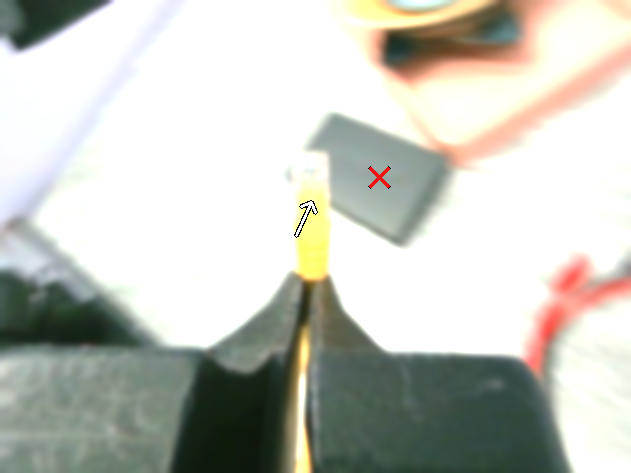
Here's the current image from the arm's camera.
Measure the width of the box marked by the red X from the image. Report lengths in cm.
10.2cm

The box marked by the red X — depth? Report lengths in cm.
41.1cm

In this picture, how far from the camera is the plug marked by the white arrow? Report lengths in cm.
12.7cm

